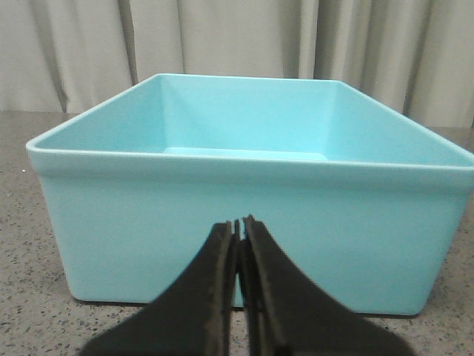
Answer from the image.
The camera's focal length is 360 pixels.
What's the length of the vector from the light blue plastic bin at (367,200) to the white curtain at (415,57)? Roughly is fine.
approx. 587 mm
